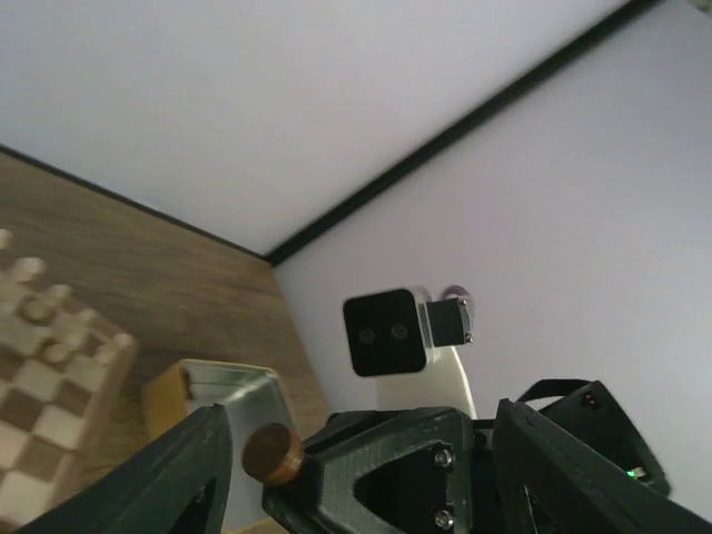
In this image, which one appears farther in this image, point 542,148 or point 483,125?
point 483,125

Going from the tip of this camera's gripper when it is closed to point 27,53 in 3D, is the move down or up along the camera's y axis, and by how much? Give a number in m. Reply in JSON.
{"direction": "up", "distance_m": 0.263}

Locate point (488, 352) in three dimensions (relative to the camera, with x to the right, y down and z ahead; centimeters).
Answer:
(23.0, 14.5, 77.9)

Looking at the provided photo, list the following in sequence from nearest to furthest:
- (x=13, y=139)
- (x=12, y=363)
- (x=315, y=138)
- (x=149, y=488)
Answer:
(x=149, y=488) → (x=12, y=363) → (x=13, y=139) → (x=315, y=138)

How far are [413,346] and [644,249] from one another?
0.685 meters

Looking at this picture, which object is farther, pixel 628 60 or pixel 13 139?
pixel 628 60

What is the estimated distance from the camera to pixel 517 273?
2.601ft

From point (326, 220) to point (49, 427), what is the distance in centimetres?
67.9

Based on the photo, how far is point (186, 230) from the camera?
28.79 inches

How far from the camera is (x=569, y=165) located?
0.802 metres

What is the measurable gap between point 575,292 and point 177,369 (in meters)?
0.637

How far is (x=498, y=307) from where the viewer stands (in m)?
0.791

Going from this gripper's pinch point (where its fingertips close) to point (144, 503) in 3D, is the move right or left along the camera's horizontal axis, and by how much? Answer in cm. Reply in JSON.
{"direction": "left", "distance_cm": 3.0}

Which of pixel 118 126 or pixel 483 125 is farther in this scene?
pixel 483 125

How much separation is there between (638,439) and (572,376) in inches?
21.96

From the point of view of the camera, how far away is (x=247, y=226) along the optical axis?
87.5cm

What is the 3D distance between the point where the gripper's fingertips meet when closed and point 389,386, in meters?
0.136

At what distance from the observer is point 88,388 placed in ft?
1.282

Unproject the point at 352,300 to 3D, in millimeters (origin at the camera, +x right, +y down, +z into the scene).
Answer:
(-4, 15, 222)

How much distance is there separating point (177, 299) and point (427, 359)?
498 mm

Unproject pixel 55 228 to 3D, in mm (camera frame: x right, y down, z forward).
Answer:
(-351, -48, 495)

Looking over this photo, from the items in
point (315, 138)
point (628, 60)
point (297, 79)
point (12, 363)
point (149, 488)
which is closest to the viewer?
point (149, 488)

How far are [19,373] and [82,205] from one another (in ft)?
0.913

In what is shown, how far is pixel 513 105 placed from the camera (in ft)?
2.871

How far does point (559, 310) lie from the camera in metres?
0.751

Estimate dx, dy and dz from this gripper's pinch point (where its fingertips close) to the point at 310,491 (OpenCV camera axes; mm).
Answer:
(-15, 30, 32)

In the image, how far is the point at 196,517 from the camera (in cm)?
8.0
